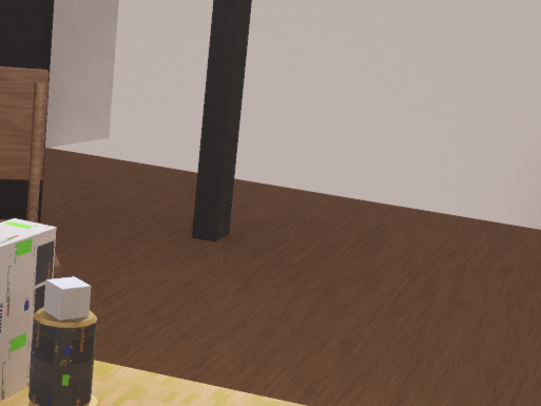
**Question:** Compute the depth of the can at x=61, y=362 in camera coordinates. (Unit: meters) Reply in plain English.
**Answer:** 1.44 m, roughly.

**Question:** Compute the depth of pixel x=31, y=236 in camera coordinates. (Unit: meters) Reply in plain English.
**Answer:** 1.56 m, roughly.

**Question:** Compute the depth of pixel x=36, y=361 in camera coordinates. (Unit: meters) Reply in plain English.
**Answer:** 1.45 m, roughly.

